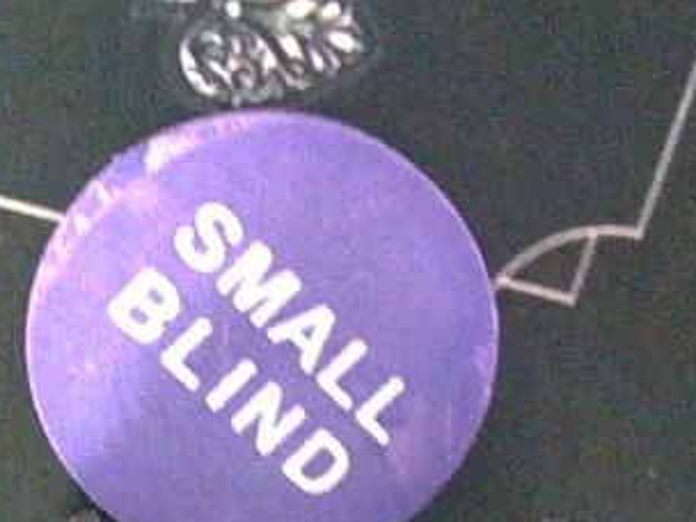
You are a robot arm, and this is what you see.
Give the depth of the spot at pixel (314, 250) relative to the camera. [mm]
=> 87
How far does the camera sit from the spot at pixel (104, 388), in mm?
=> 87
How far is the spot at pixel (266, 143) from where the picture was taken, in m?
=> 0.08
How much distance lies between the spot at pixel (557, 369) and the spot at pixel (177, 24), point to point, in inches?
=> 2
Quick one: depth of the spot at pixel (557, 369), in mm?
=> 96
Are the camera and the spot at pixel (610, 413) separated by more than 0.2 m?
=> No.
